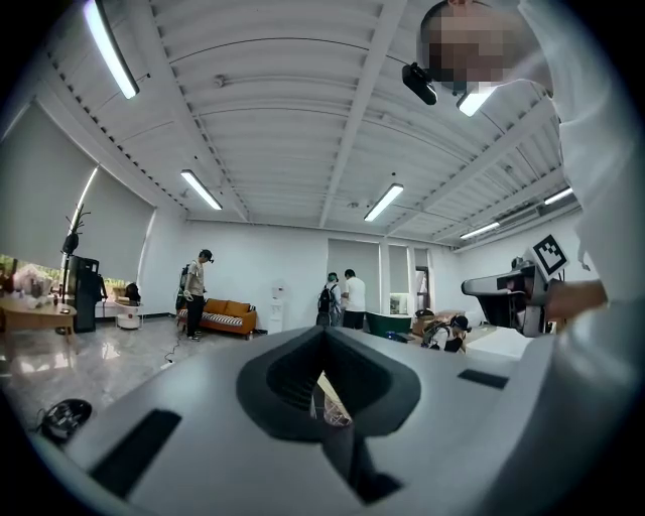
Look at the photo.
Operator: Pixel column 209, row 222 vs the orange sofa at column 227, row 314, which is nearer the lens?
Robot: the orange sofa at column 227, row 314
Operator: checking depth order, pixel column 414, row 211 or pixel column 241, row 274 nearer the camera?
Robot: pixel column 414, row 211
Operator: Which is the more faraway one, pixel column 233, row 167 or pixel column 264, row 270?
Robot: pixel column 264, row 270
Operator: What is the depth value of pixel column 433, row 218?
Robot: 3.18 metres
